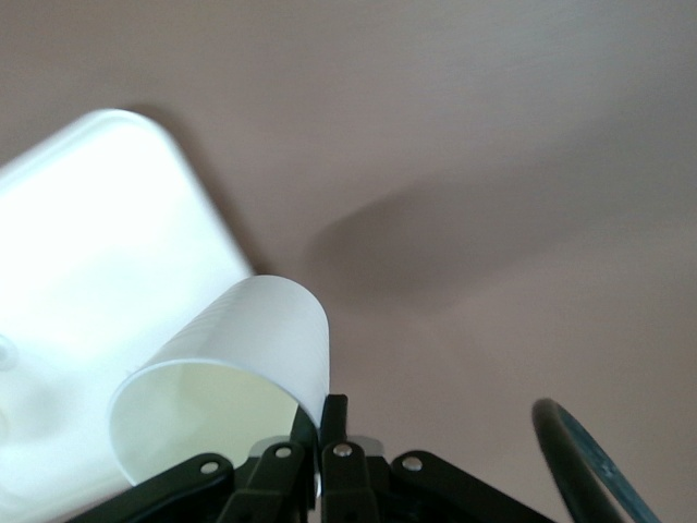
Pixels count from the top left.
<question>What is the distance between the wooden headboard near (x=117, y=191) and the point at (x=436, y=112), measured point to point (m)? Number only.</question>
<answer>Wooden headboard not visible</answer>
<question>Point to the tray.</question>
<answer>(x=98, y=251)</answer>
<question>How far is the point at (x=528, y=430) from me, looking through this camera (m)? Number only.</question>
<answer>0.295</answer>
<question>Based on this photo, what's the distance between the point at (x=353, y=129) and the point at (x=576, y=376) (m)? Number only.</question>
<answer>0.218</answer>
